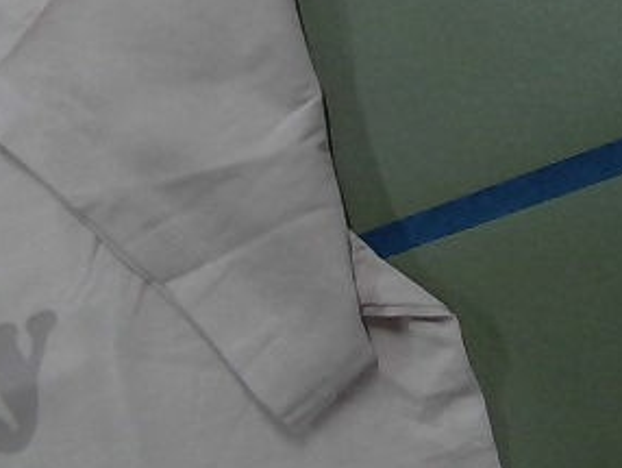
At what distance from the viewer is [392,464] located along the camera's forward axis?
309mm

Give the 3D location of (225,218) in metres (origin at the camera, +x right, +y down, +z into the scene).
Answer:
(-0.028, -0.005, 0.326)

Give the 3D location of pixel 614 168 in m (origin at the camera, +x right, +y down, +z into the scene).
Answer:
(0.089, -0.019, 0.292)

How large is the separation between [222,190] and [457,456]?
10.9 centimetres

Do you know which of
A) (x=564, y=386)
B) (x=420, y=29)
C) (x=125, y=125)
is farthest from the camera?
(x=125, y=125)

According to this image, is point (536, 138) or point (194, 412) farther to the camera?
point (194, 412)

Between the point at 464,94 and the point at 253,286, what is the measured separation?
89 millimetres

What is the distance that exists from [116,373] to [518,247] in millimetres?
141

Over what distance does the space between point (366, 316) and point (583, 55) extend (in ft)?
0.336

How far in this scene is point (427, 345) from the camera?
0.995 feet

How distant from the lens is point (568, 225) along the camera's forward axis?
0.971 feet

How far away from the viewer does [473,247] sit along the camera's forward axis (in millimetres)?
305

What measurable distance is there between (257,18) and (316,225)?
0.073 m

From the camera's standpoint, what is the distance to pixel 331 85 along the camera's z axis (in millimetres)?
325

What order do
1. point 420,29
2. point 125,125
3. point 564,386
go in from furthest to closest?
point 125,125 → point 420,29 → point 564,386

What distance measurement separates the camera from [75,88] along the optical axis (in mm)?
356

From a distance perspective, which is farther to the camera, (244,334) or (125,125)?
(125,125)

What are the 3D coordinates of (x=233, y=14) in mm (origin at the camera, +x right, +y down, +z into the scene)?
(-26, -74, 332)

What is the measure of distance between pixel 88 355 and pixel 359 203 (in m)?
0.108

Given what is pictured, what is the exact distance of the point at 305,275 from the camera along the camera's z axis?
31.1cm

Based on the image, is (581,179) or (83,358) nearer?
(581,179)

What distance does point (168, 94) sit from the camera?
0.341 meters

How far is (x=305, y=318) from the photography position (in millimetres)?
311
